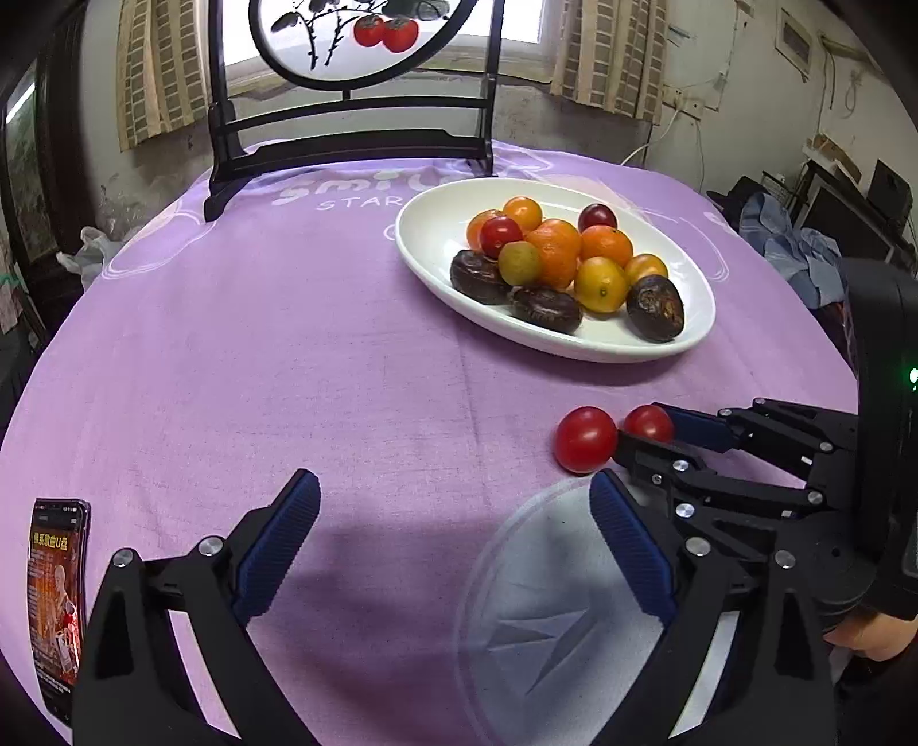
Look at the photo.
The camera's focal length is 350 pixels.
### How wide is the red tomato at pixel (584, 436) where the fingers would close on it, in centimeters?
3.1cm.

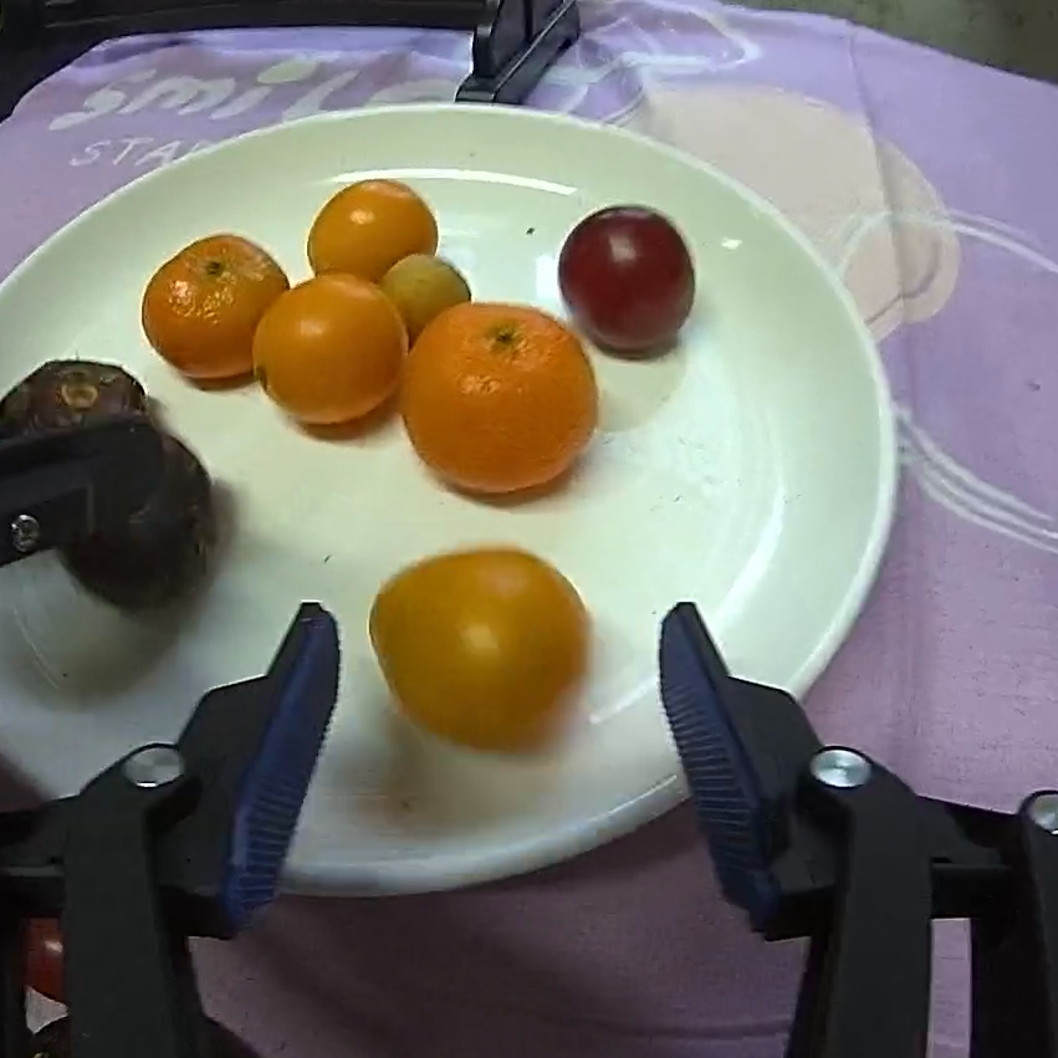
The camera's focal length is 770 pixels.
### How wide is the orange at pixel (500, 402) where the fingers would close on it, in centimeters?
4.4cm.

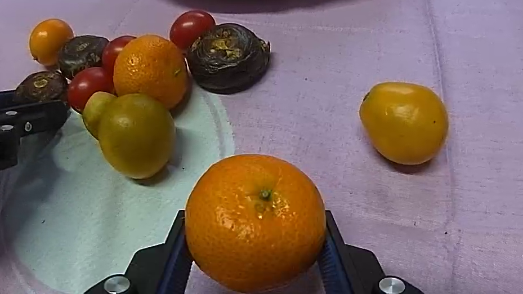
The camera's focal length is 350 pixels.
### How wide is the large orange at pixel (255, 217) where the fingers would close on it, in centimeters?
4.2cm.

